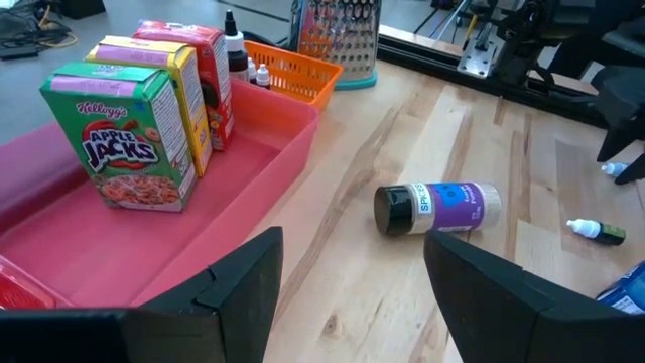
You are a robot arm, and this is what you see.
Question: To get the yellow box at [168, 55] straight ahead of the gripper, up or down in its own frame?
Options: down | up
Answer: up

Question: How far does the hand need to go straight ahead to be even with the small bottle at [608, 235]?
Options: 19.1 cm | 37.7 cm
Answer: 19.1 cm

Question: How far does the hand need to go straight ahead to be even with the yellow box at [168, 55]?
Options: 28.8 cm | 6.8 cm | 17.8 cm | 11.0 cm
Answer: 17.8 cm

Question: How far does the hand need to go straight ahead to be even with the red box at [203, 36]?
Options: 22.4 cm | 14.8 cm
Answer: 22.4 cm

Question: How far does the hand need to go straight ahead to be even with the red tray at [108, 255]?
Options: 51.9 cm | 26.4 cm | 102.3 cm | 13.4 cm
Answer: 13.4 cm

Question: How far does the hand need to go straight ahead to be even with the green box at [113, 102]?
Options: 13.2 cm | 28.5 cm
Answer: 13.2 cm

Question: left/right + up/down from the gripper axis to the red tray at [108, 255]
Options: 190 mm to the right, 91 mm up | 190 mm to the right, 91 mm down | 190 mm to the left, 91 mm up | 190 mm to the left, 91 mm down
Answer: 190 mm to the left, 91 mm down

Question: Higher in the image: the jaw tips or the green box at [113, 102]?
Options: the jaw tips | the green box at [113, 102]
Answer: the green box at [113, 102]

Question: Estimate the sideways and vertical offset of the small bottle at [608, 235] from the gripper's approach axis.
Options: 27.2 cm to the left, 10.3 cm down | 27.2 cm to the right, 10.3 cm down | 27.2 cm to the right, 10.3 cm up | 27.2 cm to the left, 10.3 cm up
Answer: 27.2 cm to the right, 10.3 cm down

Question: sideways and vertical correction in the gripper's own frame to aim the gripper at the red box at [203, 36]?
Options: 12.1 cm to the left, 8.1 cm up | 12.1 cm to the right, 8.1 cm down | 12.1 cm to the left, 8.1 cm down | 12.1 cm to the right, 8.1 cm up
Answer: 12.1 cm to the left, 8.1 cm up

